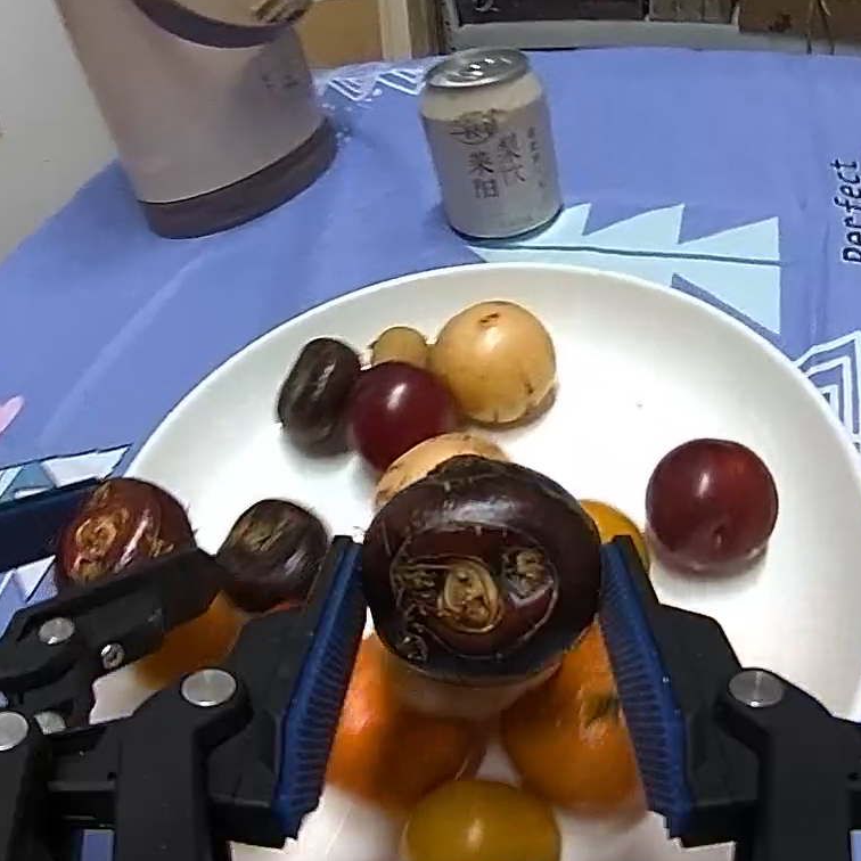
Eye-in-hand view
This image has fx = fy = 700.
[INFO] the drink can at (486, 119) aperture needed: 6 centimetres
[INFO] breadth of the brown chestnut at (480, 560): 4 centimetres
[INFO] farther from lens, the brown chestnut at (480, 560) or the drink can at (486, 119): the drink can
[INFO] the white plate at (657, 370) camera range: 26 centimetres
